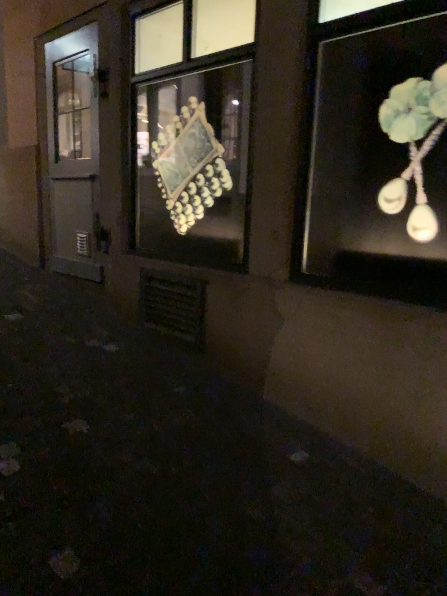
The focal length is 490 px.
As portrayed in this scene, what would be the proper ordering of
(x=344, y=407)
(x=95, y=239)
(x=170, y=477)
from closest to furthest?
1. (x=170, y=477)
2. (x=344, y=407)
3. (x=95, y=239)

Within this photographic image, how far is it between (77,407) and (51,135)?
2824 mm

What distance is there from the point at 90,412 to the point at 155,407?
319mm

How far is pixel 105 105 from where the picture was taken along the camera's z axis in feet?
12.2

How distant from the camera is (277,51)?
8.00 feet

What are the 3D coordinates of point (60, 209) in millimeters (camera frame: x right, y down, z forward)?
(-1418, -717, 4305)

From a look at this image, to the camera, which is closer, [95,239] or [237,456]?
[237,456]

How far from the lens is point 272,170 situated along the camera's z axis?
99.4 inches

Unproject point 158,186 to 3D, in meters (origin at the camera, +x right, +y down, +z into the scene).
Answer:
(-0.43, -0.70, 3.27)

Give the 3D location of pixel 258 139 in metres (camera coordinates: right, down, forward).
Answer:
(0.19, -0.79, 2.55)

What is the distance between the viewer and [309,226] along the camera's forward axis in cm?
246

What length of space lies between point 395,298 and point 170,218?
64.4 inches

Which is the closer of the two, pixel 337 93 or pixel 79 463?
pixel 79 463

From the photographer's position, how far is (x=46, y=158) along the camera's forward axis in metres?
4.33

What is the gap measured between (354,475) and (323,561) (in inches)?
21.4

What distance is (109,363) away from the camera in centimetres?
292

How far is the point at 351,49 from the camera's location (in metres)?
2.22

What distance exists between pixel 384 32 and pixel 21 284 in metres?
3.30

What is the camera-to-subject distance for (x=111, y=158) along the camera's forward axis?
3.69 m

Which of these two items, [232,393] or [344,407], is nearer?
[344,407]

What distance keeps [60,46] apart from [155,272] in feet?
7.31

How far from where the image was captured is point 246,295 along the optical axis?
272 centimetres

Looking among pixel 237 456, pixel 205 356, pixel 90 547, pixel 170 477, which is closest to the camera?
pixel 90 547
